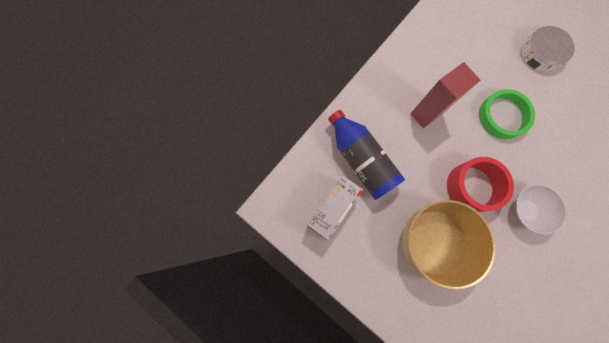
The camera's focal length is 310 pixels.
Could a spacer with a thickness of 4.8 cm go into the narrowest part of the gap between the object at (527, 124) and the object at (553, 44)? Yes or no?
Yes
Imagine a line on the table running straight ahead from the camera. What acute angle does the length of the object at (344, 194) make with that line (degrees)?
About 35°
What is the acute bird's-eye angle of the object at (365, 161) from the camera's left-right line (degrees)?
About 56°
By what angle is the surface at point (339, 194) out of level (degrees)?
About 0°
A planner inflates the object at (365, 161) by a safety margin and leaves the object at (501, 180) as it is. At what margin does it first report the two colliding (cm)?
About 8.8 cm
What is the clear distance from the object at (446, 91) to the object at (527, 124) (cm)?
About 7.0 cm
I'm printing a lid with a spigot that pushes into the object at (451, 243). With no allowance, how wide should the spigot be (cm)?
About 13.2 cm
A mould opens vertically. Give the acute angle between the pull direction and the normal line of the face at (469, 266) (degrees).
About 76°
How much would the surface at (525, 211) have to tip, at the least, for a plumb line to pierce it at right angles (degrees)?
About 0°
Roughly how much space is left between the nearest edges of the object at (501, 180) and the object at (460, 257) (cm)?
About 1.1 cm
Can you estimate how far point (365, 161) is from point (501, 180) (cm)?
About 24.9 cm
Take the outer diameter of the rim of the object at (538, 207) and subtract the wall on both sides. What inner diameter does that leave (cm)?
About 8.2 cm
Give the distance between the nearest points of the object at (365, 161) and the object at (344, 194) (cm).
About 1.3 cm
